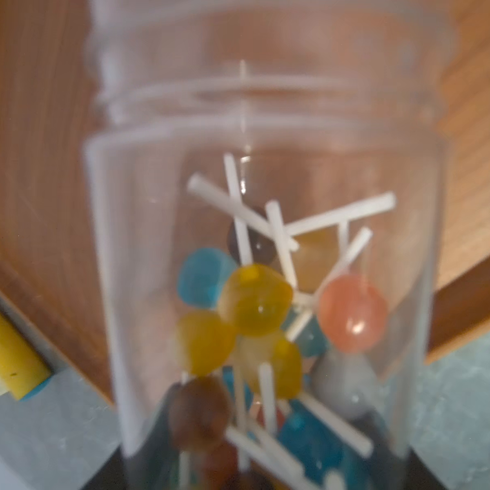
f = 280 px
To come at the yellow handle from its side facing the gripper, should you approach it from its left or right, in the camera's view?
Right.
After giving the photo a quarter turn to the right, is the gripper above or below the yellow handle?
Below.
